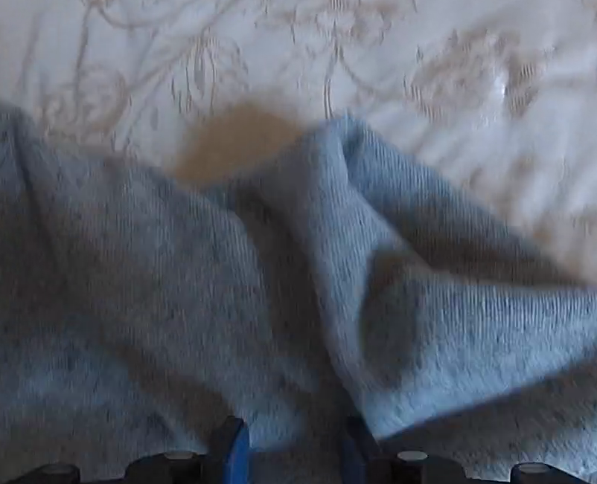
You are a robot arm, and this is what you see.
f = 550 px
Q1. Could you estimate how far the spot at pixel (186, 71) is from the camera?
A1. 23.6 cm

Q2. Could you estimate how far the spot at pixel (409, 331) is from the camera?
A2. 13.2 cm

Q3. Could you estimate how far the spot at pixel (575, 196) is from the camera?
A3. 18.7 cm

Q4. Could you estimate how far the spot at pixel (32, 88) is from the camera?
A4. 25.2 cm

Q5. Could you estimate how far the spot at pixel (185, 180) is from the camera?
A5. 21.4 cm

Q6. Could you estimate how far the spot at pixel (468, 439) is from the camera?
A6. 13.0 cm

